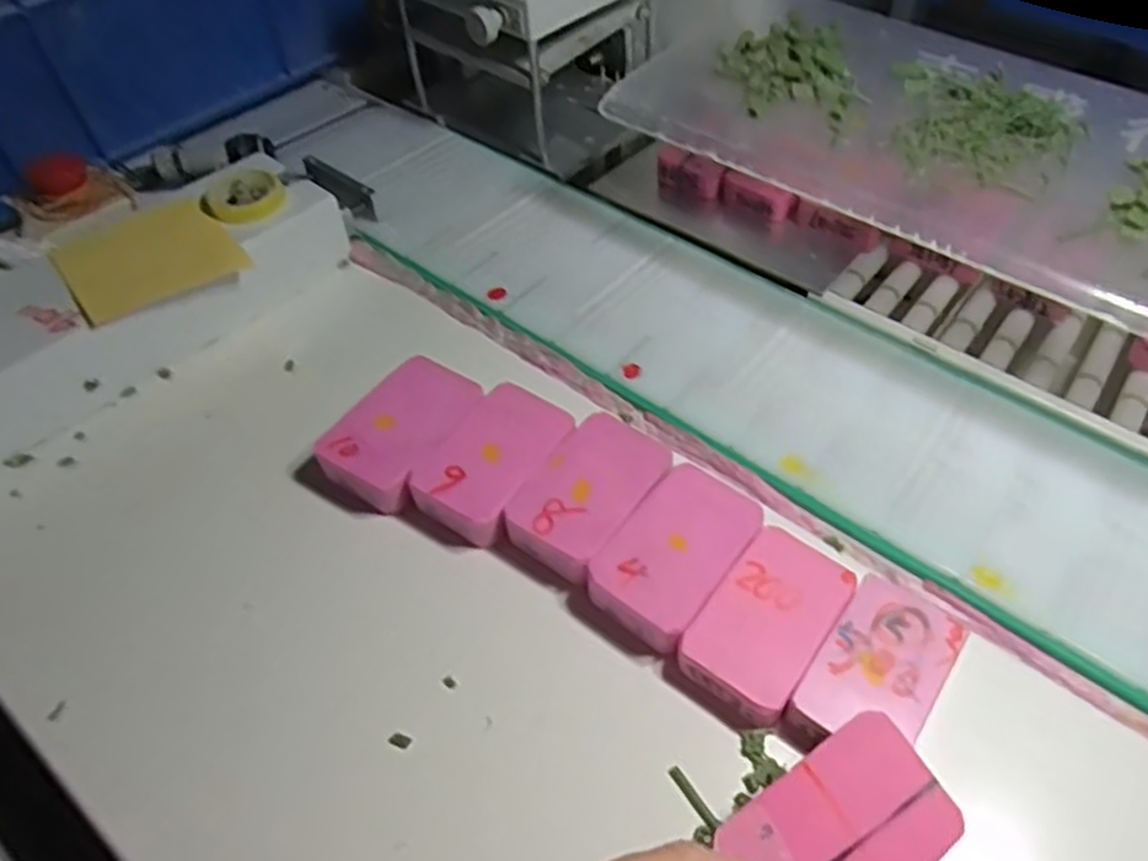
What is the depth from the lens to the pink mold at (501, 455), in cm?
35.6
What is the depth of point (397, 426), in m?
0.350
